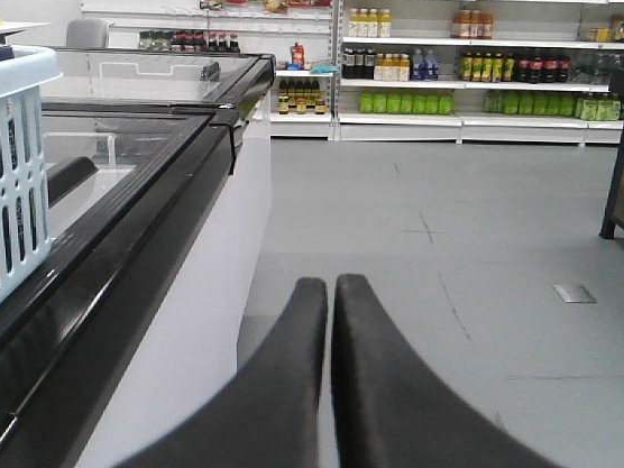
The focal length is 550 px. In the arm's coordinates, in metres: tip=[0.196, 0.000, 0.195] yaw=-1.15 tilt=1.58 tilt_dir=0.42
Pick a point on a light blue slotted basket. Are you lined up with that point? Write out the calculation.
Light blue slotted basket: pixel (16, 171)
Spot straight below the gripper: below the picture
Offset right in the picture ≈ -0.195 m
Offset up in the picture ≈ 0.238 m
Picture right, in the arm's axes = (cos(yaw), sin(yaw)) = (cos(-1.15), sin(-1.15)) = (0.408, -0.913)
Picture up, in the arm's axes = (-sin(yaw), cos(yaw)) = (0.913, 0.408)
Move = offset right × picture right + offset up × picture up = -0.195 × (0.408, -0.913) + 0.238 × (0.913, 0.408) = (0.138, 0.275) m
Goal = tip + move = (0.196, 0.000) + (0.138, 0.275) = (0.334, 0.275) m
Length of the move = √(0.138² + 0.275²) = 0.308 m
Lined up (within 0.02 m)? 0.308 ≥ 0.02, so no
